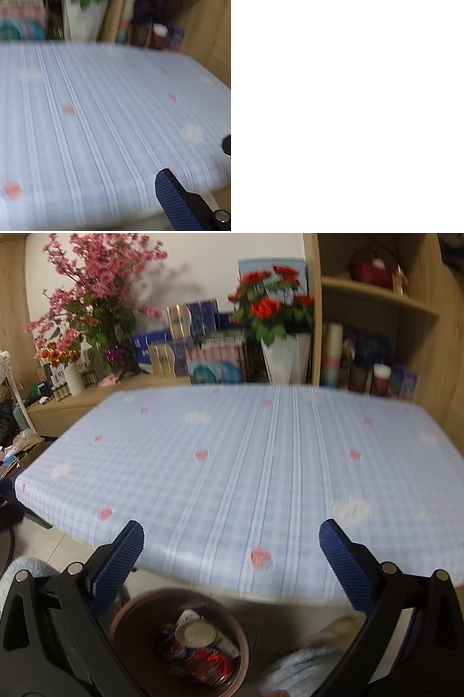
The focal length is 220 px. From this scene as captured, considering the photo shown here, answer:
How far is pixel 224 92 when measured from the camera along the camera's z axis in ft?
2.37

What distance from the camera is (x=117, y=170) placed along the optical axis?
1.110 feet

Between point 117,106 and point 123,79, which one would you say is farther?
point 123,79

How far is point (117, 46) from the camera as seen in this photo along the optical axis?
787 mm

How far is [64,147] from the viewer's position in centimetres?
34.6

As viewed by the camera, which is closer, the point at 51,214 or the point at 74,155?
the point at 51,214

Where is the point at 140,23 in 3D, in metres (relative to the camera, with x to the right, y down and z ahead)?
(0.149, -0.469, 1.051)

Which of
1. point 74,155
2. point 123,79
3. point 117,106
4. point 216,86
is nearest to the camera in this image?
point 74,155

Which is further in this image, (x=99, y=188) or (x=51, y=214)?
(x=99, y=188)

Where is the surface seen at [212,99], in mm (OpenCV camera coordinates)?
(314, -46, 643)

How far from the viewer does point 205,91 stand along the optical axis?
0.67 meters

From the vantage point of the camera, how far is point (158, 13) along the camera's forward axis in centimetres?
110.1

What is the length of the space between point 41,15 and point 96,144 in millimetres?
498

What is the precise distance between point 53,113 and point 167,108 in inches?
10.89

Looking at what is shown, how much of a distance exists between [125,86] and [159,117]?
0.13 m

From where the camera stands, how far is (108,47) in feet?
2.50

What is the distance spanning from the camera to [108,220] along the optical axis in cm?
28.5

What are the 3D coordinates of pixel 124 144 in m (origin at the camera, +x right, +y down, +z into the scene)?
(0.017, 0.051, 0.390)

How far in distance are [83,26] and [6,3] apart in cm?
31.2

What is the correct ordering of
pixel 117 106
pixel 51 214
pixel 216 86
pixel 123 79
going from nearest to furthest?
1. pixel 51 214
2. pixel 117 106
3. pixel 123 79
4. pixel 216 86

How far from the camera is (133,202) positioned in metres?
0.31
